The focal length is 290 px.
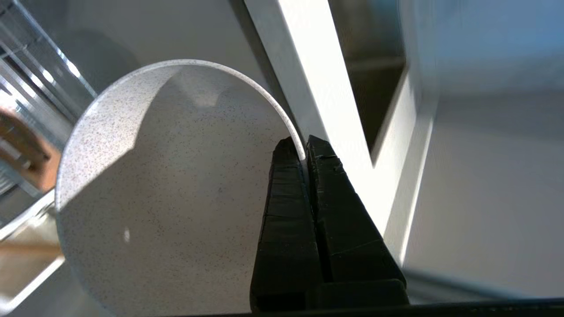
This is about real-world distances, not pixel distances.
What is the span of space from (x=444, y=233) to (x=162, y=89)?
56.0 centimetres

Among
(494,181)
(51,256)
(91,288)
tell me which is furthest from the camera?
(494,181)

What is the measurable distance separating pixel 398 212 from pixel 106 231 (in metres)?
0.557

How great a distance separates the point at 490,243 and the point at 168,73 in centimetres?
58.0

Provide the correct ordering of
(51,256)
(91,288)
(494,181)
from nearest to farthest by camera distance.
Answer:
(91,288) → (51,256) → (494,181)

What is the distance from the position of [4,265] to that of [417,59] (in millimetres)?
994

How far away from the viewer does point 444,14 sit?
0.760 m

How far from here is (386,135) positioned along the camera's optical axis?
59.0cm

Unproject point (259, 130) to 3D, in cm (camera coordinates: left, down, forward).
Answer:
(1.3, -1.8, 16.1)

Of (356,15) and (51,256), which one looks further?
(356,15)

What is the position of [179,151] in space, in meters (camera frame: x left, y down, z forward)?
(0.063, -0.007, 0.176)

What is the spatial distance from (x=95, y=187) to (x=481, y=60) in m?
0.967

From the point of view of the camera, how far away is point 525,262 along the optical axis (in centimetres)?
45.5

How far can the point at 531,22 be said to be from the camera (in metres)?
0.691

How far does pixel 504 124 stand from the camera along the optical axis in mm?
686

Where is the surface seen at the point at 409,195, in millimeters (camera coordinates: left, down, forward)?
(-277, 71, 619)

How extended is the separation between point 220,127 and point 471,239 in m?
0.535

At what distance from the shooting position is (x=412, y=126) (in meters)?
0.778

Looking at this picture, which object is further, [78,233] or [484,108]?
[484,108]

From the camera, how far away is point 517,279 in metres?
0.441

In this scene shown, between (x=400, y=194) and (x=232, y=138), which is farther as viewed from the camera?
(x=400, y=194)

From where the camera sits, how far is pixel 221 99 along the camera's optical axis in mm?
159

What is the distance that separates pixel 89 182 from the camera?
155 millimetres
